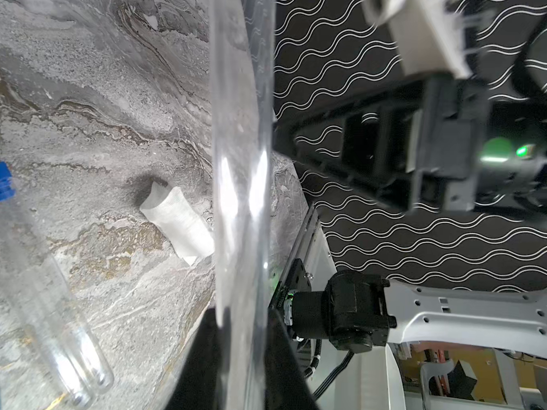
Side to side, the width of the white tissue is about four centimetres.
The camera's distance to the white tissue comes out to twenty-five centimetres.
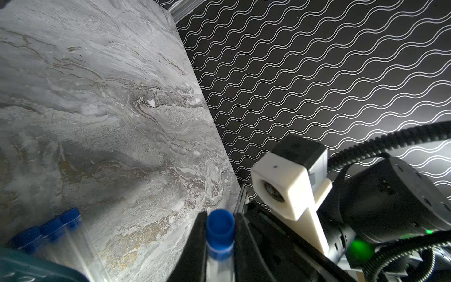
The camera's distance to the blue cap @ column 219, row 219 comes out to eight centimetres.
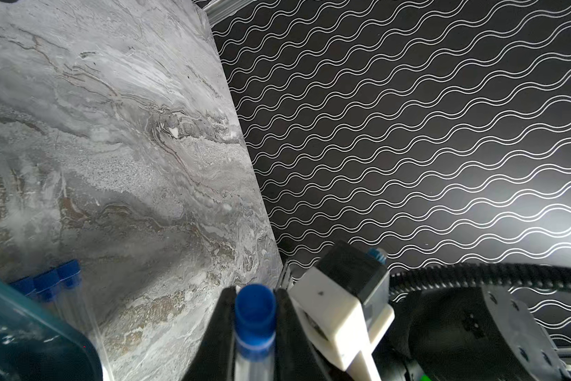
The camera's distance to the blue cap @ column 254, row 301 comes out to eight centimetres.
